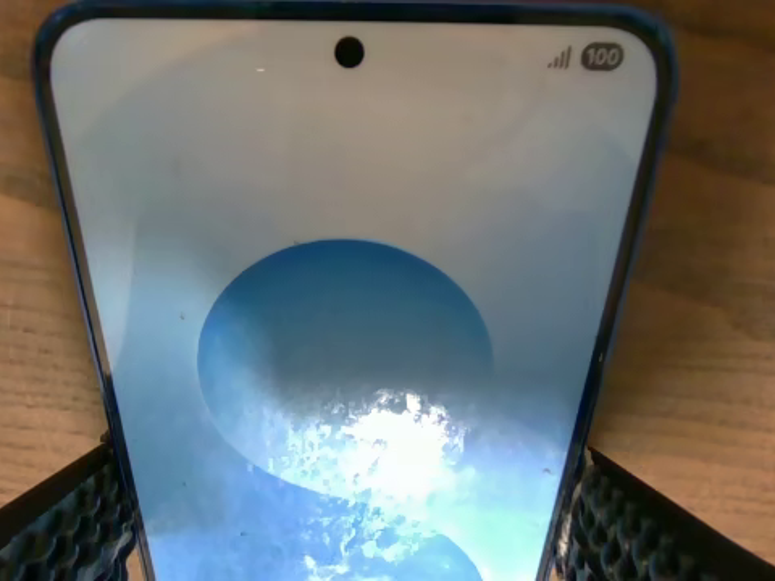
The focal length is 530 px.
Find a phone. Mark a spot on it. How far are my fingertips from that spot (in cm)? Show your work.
Where the fingertips would meet: at (344, 476), depth ≈ 9.5 cm
Phone: at (354, 170), depth ≈ 6.4 cm
Forward = object depth − fingertip depth = 6.4 − 9.5 = -3.1 cm
Right of the fingertips ≈ 0.1 cm
Down from the fingertips ≈ -4.8 cm
Total distance = √(forward² + right² + down²) = √((-3.1)² + 0.1² + (-4.8)²) = 5.7 cm
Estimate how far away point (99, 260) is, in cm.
7.1
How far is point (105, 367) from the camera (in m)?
0.078
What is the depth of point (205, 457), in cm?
8.3
